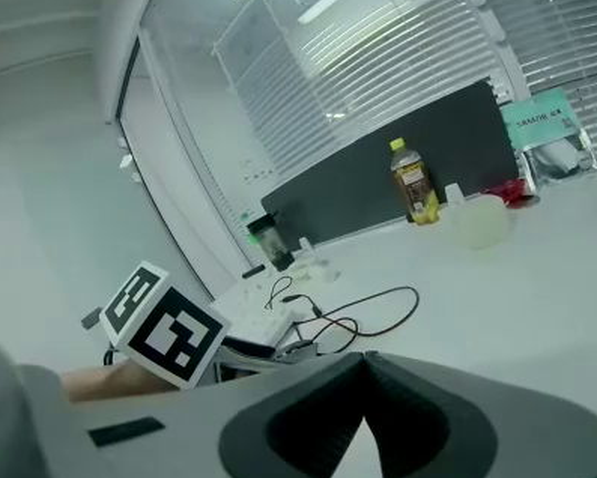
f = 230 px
How far away from the viewer does point (208, 215) sit?
about 169.8 cm
How far away from the viewer does point (537, 268) sit?
about 16.4 cm
How far away from the viewer does point (214, 110) sit?
about 95.7 cm
How far away from the viewer does point (194, 323) sit?
about 16.6 cm
How far away from the viewer does point (492, 335) sit?
about 14.7 cm
